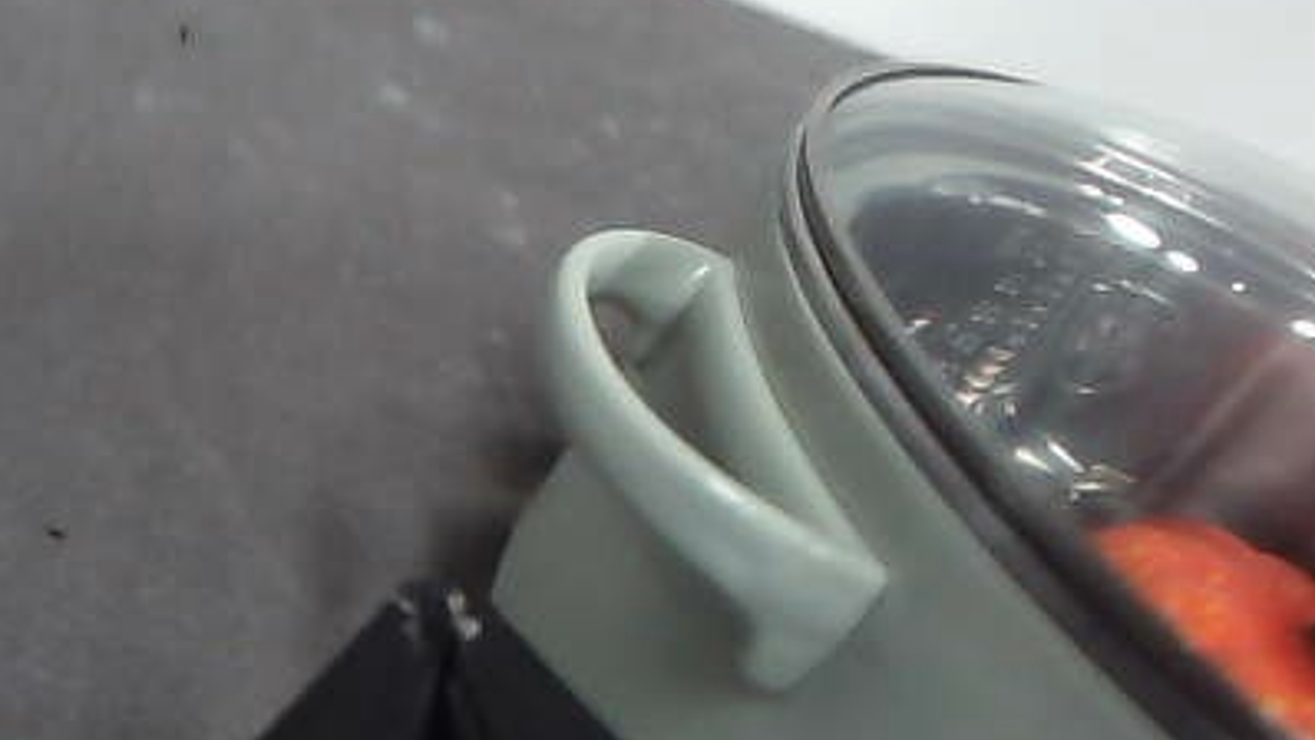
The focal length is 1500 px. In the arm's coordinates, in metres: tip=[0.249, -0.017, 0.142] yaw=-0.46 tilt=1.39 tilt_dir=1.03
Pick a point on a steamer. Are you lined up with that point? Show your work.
Steamer: pixel (811, 718)
Going straight down, the gripper lands: below the image
Gap right in the image ≈ 0.068 m
Gap up in the image ≈ 0.044 m
Image right, in the arm's axes = (cos(yaw), sin(yaw)) = (cos(-0.46), sin(-0.46)) = (0.896, -0.444)
Image up, in the arm's axes = (-sin(yaw), cos(yaw)) = (0.444, 0.896)
Move = gap right × image right + gap up × image up = 0.068 × (0.896, -0.444) + 0.044 × (0.444, 0.896) = (0.080, 0.009) m
Target = tip + move = (0.249, -0.017) + (0.080, 0.009) = (0.329, -0.008) m
Distance to move = √(0.080² + 0.009²) = 0.081 m
Lined up (within 0.02 m)? 0.081 ≥ 0.02, so no
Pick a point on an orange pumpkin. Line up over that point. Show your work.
Orange pumpkin: pixel (1293, 639)
Going straight down, the gripper lands: below the image
Gap right in the image ≈ 0.189 m
Gap up in the image ≈ 0.112 m
Image right, in the arm's axes = (cos(yaw), sin(yaw)) = (cos(-0.46), sin(-0.46)) = (0.896, -0.444)
Image up, in the arm's axes = (-sin(yaw), cos(yaw)) = (0.444, 0.896)
Move = gap right × image right + gap up × image up = 0.189 × (0.896, -0.444) + 0.112 × (0.444, 0.896) = (0.219, 0.016) m
Target = tip + move = (0.249, -0.017) + (0.219, 0.016) = (0.468, -0.001) m
Distance to move = √(0.219² + 0.016²) = 0.220 m
Already lined up (within 0.02 m)? 0.220 ≥ 0.02, so no
